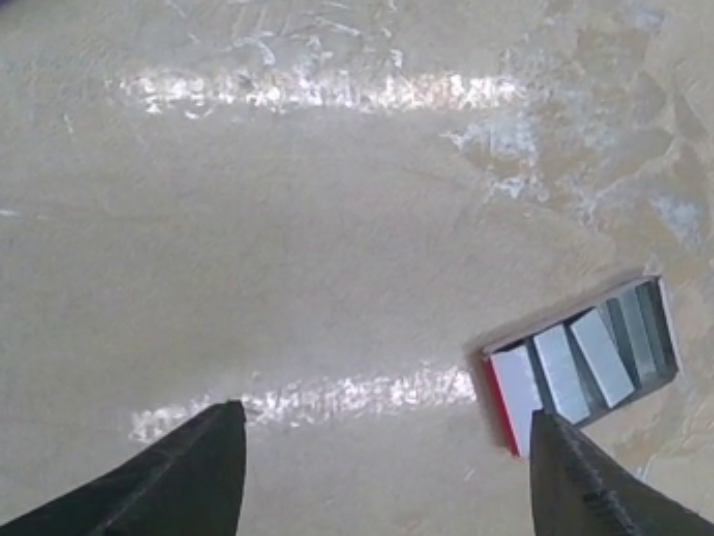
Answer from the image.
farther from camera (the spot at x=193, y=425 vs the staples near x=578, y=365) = the staples near x=578, y=365
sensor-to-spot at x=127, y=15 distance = 226 millimetres
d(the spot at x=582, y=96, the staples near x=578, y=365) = 92 millimetres
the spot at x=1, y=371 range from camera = 225 millimetres
